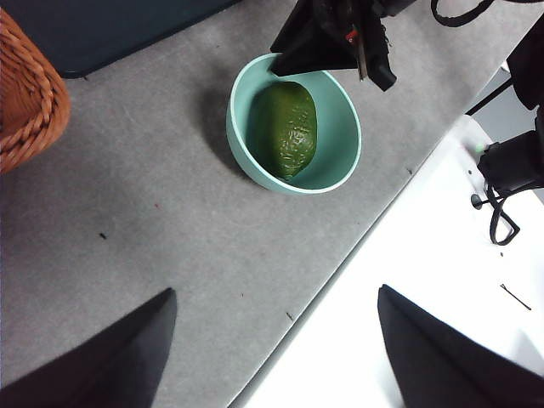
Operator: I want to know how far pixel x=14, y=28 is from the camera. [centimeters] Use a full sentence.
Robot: The camera is separated from pixel x=14, y=28 by 22.5 cm.
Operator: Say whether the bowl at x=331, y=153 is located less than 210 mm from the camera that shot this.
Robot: No
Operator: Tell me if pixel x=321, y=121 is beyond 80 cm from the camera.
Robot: No
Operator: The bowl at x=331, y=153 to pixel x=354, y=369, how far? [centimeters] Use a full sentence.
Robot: The Euclidean distance from the bowl at x=331, y=153 to pixel x=354, y=369 measures 19.2 cm.
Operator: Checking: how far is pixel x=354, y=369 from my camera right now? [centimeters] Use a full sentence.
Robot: In camera coordinates, pixel x=354, y=369 has a depth of 34.0 cm.
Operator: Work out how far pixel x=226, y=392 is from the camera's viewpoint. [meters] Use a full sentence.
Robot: From where the picture was taken, pixel x=226, y=392 is about 0.287 m away.
